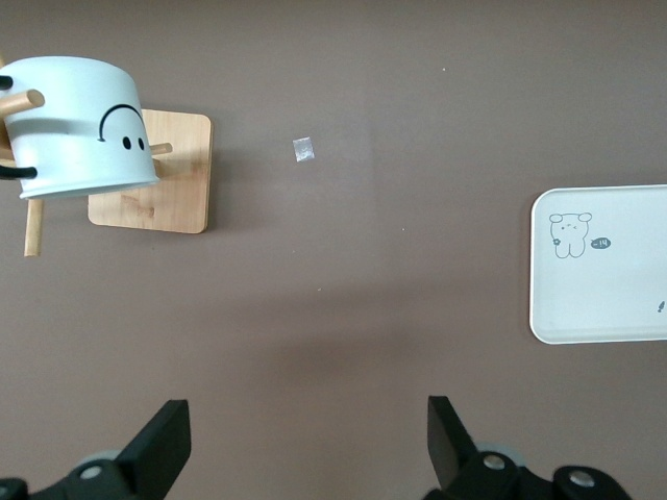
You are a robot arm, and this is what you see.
Operator: please estimate depth for the white smiley mug at column 76, row 126
In mm, please. No need to be exact. Reply in plain English.
Robot: The distance between the lens and the white smiley mug at column 76, row 126 is 269 mm.
Operator: please estimate depth for pixel column 103, row 88
In mm, please. No need to be exact. Reply in plain English.
Robot: The distance between the lens and pixel column 103, row 88 is 280 mm.
Operator: please estimate depth for pixel column 579, row 304
In mm, please. No need to be exact. Reply in plain English.
Robot: The distance between the lens and pixel column 579, row 304 is 569 mm.
Operator: please estimate depth for pixel column 289, row 29
In mm, please. No need to be exact. Reply in plain English.
Robot: The distance between the lens and pixel column 289, row 29 is 532 mm.
Operator: please estimate depth for pixel column 552, row 129
In mm, please. No need to be exact. Reply in plain English.
Robot: The distance between the lens and pixel column 552, row 129 is 546 mm.
Operator: please estimate depth for pixel column 69, row 36
In mm, please. No need to be exact. Reply in plain English.
Robot: The distance between the lens and pixel column 69, row 36 is 532 mm.
